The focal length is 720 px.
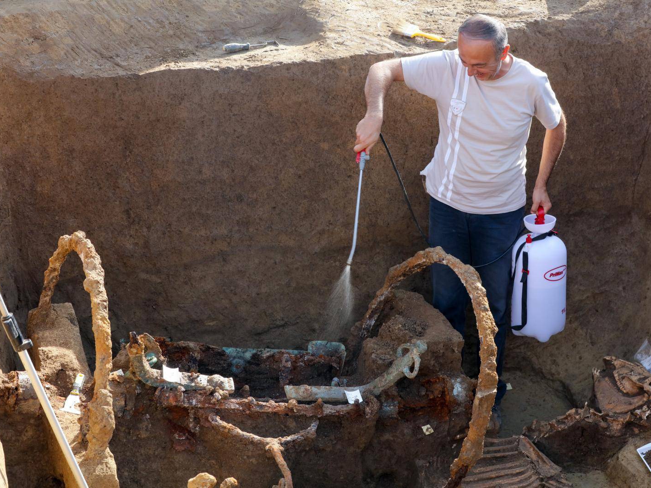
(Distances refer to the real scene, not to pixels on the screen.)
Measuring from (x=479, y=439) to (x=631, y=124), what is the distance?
9.19ft

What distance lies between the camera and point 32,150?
460 cm

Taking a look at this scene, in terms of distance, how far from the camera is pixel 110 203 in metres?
4.80

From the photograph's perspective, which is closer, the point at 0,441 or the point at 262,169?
the point at 0,441

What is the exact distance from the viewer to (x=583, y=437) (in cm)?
455

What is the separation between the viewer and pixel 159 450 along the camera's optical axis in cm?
396

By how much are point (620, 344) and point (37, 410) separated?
13.2ft

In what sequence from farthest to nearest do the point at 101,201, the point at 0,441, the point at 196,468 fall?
the point at 101,201 → the point at 196,468 → the point at 0,441

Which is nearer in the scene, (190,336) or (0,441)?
(0,441)

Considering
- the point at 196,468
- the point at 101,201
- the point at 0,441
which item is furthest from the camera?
the point at 101,201

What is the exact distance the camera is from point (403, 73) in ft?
13.8

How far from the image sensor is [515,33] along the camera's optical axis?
4.93 meters

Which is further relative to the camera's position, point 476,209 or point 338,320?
point 338,320

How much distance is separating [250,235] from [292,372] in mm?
1081

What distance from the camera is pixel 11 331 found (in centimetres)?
286

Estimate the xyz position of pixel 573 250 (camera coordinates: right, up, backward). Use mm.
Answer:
(1883, -50, -5428)

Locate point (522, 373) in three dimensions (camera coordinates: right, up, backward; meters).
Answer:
(1.50, -0.99, -5.45)

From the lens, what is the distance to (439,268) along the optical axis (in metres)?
4.60

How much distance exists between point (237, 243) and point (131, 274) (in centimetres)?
76

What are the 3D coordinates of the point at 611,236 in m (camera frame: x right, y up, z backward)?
(2.19, 0.06, -5.46)

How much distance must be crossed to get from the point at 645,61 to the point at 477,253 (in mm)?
1982

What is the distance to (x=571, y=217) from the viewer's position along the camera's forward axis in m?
5.40

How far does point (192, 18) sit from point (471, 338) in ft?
10.4
